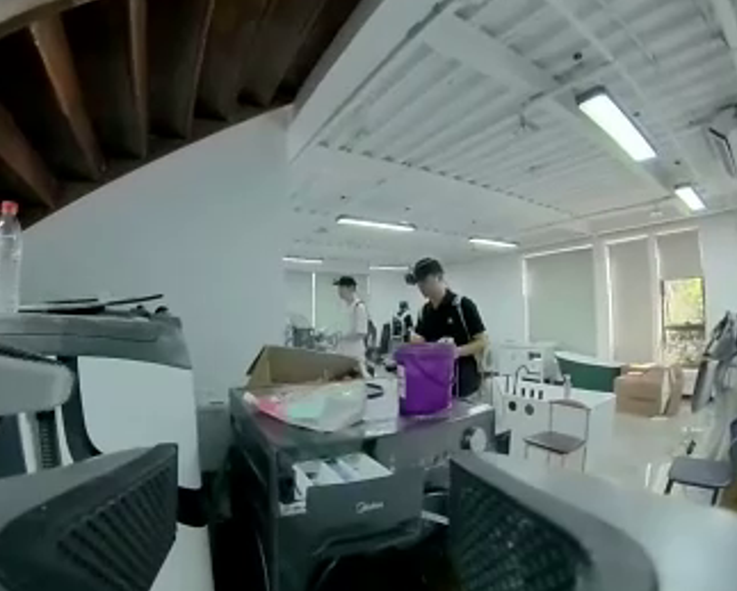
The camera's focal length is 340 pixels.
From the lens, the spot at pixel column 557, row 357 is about 527.9 cm away.
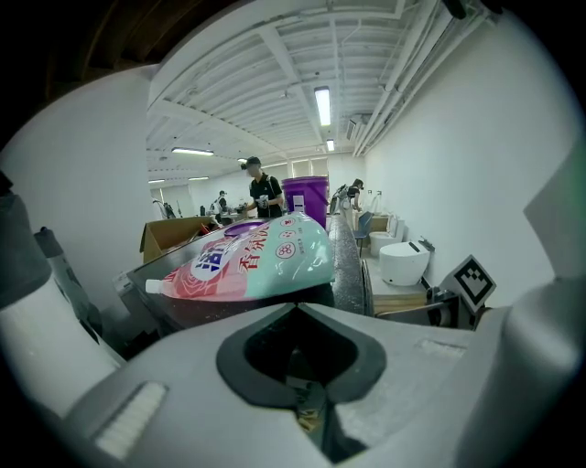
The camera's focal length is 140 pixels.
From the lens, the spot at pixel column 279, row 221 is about 21.5 cm away.
